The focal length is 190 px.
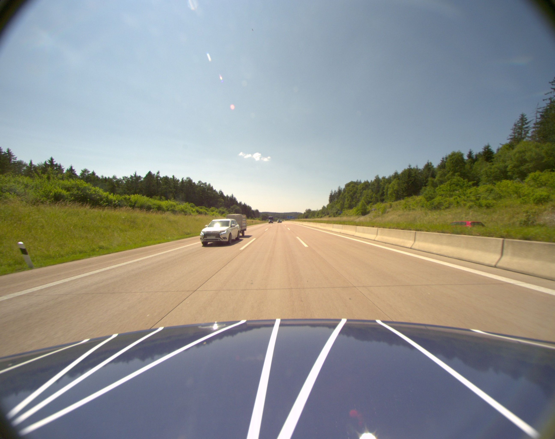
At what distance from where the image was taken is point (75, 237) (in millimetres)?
12592

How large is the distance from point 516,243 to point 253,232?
22.8 metres

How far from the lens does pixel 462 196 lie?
40035mm

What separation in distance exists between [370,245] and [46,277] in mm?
13730

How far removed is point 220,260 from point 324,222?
2221 cm

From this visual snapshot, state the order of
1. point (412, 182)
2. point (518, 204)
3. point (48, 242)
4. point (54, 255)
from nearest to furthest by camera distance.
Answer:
point (54, 255) → point (48, 242) → point (518, 204) → point (412, 182)

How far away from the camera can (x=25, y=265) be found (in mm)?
8629

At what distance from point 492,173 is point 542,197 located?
22959 millimetres

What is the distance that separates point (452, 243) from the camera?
704 centimetres

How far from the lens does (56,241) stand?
11265mm

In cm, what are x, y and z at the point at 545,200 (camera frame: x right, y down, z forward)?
(3600, -288, 2625)

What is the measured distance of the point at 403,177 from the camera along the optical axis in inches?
3050

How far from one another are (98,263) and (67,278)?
246 centimetres

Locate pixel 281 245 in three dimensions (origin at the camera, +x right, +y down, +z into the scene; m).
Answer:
(0.21, 1.49, 12.27)

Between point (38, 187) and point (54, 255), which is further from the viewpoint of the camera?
point (38, 187)

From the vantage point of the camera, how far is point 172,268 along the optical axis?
7.10 meters

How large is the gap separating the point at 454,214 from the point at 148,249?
156ft

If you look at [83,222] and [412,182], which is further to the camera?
[412,182]

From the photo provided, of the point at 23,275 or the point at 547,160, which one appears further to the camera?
the point at 547,160

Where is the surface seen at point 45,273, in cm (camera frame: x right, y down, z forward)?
(-823, 182, 688)

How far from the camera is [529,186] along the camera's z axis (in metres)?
31.4

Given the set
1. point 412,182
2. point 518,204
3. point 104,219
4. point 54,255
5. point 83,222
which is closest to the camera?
point 54,255

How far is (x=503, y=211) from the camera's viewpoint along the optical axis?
28.4 metres
